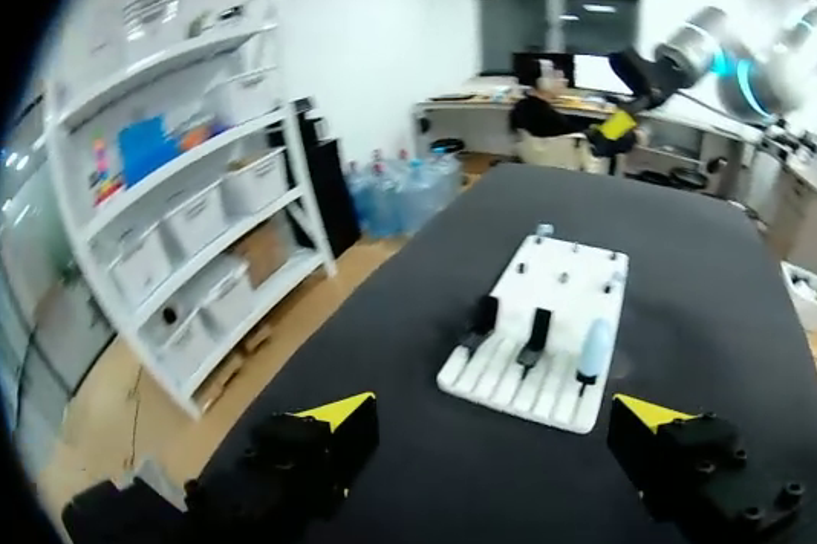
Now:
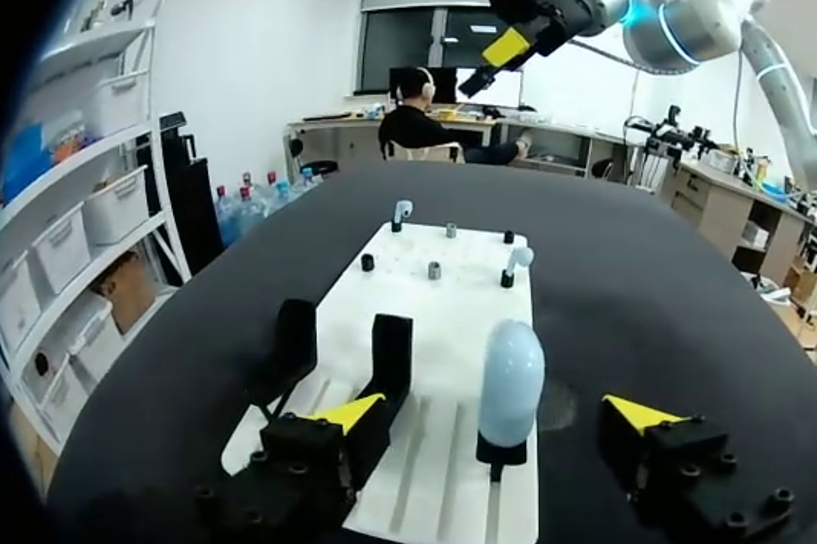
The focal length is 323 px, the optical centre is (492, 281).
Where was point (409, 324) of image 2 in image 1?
[549, 314]
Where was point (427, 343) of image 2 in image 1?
[557, 324]
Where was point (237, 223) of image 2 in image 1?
[371, 195]
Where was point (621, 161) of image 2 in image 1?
[736, 156]
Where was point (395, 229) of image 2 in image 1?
[538, 243]
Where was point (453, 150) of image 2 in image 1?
[578, 140]
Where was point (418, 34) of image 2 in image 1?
[534, 16]
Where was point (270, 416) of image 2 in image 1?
[469, 354]
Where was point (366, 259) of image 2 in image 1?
[520, 266]
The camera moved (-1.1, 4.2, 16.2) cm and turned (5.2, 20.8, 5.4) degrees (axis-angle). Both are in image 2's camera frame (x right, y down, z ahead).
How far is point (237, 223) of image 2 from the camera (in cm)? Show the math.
In image 1: (371, 195)
Lens distortion: too large to triangulate
Estimated depth ≈ 132.1 cm
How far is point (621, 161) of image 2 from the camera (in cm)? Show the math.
In image 1: (736, 156)
Lens distortion: too large to triangulate
Estimated depth ≈ 230.8 cm
